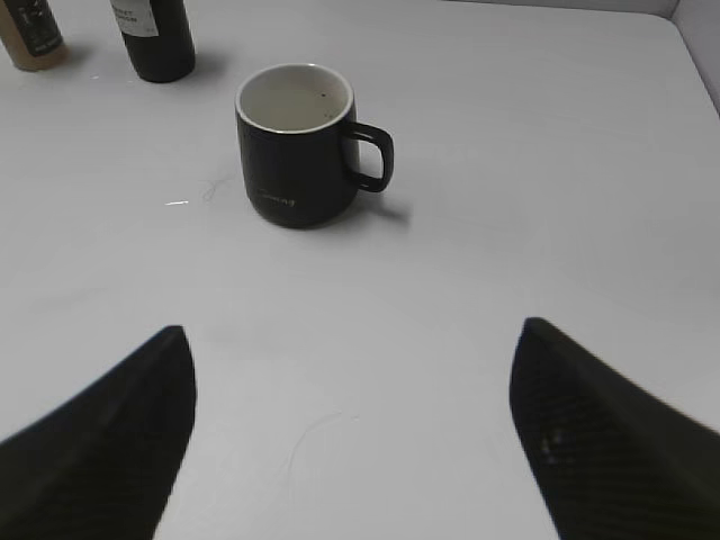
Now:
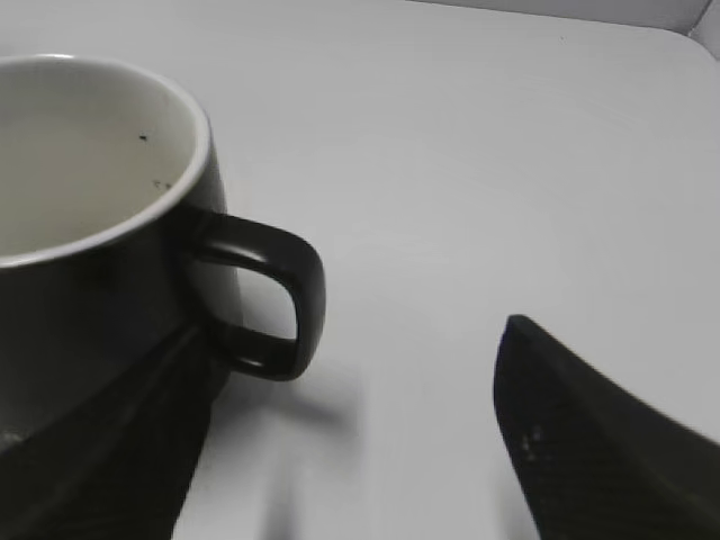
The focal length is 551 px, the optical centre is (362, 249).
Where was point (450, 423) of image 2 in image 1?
[449, 222]
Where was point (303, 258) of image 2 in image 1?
[386, 139]
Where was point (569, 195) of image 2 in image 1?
[540, 126]
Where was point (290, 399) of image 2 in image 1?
[380, 209]
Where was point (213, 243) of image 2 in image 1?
[353, 132]
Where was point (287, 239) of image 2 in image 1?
[380, 131]
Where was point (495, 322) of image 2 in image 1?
[480, 185]
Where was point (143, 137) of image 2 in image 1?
[323, 95]
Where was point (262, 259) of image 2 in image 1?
[371, 137]
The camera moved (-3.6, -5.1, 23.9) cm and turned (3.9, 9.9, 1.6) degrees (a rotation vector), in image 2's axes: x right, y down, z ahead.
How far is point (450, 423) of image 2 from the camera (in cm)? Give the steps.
Match in image 1: (449, 222)
Lens distortion: small
Without the rotation = (449, 222) rotated by (-3.9, -9.9, -1.6) degrees = (353, 259)
Shift in y = 259 - 423 = -164 px
Pixels from centre = 259 - 249 = 10 px
Depth = (focal length · move down - pixels from centre · move ahead) / shift = (551 · (-5.1) - 10 · 23.9) / (-164) = (-2810.1 - 239) / (-164) = -3049.1 / (-164) = 18.6 cm
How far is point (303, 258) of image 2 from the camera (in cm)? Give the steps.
Match in image 1: (386, 139)
Lens distortion: small
Without the rotation = (386, 139) rotated by (-3.9, -9.9, -1.6) degrees = (288, 178)
Shift in y = 178 - 258 = -80 px
Pixels from centre = 178 - 249 = -71 px
Depth = (focal length · move down - pixels from centre · move ahead) / shift = (551 · (-5.1) - (-71) · 23.9) / (-80) = (-2810.1 - (-1696.9)) / (-80) = -1113.2 / (-80) = 13.9 cm
